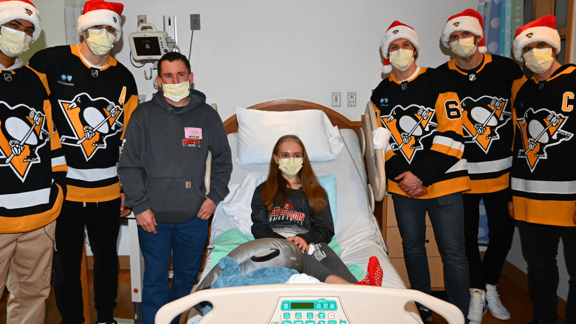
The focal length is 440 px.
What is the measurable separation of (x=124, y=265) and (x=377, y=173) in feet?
7.23

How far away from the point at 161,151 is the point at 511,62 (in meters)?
1.88

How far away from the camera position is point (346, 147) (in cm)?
289

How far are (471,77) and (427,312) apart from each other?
132cm

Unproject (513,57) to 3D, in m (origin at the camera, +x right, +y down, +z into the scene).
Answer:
(1.42, -0.66, 2.84)

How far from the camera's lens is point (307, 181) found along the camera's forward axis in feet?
7.59

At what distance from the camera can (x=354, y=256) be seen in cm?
220

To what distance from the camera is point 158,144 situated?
2039 mm

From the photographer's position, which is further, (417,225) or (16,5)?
(417,225)

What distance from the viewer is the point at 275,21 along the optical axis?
3186 millimetres

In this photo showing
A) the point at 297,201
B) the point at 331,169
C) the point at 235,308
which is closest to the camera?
the point at 235,308

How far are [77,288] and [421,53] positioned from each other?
272cm

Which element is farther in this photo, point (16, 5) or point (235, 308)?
point (16, 5)

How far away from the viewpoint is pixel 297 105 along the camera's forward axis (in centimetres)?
321

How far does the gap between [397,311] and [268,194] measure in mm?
1095

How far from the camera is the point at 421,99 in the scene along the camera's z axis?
2254 mm

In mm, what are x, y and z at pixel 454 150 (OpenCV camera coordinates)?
(817, -54, 2184)

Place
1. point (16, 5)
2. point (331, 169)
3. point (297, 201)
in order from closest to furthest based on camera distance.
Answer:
point (16, 5) → point (297, 201) → point (331, 169)

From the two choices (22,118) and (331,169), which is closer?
(22,118)

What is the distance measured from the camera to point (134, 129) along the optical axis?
6.66 ft

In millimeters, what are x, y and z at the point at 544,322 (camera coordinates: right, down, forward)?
(1323, 829, 2297)

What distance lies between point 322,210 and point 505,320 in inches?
52.8

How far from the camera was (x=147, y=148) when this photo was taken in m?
2.05
